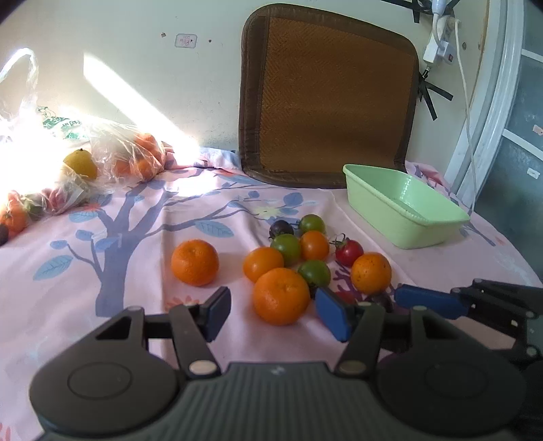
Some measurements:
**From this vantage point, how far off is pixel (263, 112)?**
40 cm

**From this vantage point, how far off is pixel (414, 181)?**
41 cm

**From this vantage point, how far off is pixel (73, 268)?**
17 cm

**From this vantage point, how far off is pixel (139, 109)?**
34 cm

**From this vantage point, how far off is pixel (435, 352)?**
6 cm

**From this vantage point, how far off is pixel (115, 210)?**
25 cm

